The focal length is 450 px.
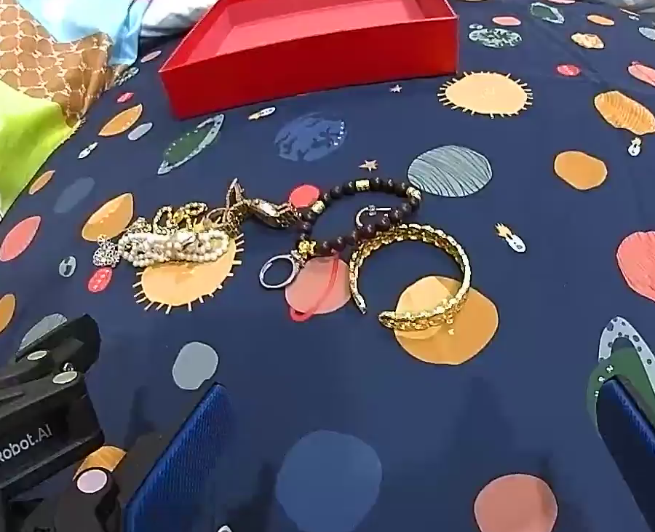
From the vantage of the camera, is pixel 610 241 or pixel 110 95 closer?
pixel 610 241

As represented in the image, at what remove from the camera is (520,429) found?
0.154 metres

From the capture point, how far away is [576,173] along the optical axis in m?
0.233

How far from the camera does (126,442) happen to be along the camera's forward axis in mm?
185

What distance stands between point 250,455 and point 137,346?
8.9cm

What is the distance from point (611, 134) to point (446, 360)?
20.5cm

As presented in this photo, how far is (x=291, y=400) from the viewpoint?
0.605ft

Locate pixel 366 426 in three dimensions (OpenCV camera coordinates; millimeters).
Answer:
(14, 63, 170)

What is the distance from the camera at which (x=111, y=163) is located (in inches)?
13.62

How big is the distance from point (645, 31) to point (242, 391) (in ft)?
1.760

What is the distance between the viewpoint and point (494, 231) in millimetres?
218

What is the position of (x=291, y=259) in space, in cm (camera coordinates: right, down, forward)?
(-1.9, -0.3, 23.3)

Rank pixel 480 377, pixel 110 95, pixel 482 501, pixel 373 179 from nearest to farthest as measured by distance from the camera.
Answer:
pixel 482 501 → pixel 480 377 → pixel 373 179 → pixel 110 95

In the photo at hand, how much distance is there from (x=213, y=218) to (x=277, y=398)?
129mm

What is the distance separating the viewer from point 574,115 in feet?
0.887

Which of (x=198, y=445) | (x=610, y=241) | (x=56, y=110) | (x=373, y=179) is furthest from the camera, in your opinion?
(x=56, y=110)

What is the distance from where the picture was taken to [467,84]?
315 millimetres

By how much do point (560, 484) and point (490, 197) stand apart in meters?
0.155

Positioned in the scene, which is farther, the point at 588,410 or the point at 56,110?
the point at 56,110

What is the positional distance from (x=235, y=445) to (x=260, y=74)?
0.270 m

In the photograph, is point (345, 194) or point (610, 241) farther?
point (345, 194)

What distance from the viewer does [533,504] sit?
13.4 cm

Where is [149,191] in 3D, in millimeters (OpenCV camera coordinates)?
(-129, -51, 303)
